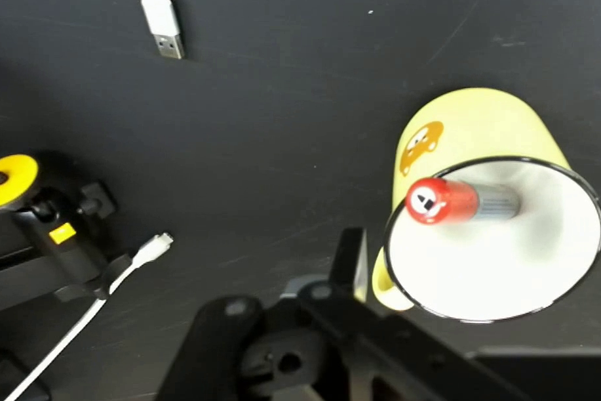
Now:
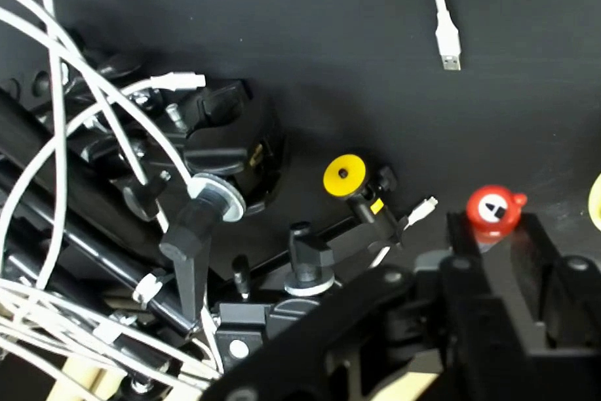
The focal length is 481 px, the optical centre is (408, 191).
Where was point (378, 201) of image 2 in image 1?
[65, 226]
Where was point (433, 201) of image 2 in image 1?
[166, 238]
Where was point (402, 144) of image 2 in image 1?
[119, 155]
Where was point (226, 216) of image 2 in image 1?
out of view
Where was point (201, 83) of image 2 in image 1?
out of view
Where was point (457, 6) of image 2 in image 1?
out of view
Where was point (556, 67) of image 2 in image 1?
[309, 78]
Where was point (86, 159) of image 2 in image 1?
out of view
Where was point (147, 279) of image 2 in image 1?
out of view
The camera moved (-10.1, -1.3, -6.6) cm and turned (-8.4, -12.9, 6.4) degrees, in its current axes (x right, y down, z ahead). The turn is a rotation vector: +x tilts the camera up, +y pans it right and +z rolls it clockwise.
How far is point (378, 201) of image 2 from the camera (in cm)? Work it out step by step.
In image 1: (65, 226)
Lens distortion: small
Without the rotation = (65, 226) rotated by (8.4, 12.9, -6.4) degrees = (210, 183)
Parallax in x = 210 - 378 = -168 px
Pixels from centre = 210 - 408 = -198 px
Depth = (focal length * move right - pixels from centre * move ahead) / parallax = (481 * (-10.1) - (-198) * (-6.6)) / (-168) = (-4858.1 - 1306.8) / (-168) = -6164.9 / (-168) = 36.7 cm
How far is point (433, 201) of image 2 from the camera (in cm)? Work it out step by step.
In image 1: (166, 238)
Lens distortion: small
Without the rotation = (166, 238) rotated by (8.4, 12.9, -6.4) degrees = (293, 185)
Parallax in x = 293 - 433 = -140 px
Pixels from centre = 293 - 408 = -115 px
Depth = (focal length * move right - pixels from centre * move ahead) / parallax = (481 * (-10.1) - (-115) * (-6.6)) / (-140) = (-4858.1 - 759) / (-140) = -5617.1 / (-140) = 40.1 cm
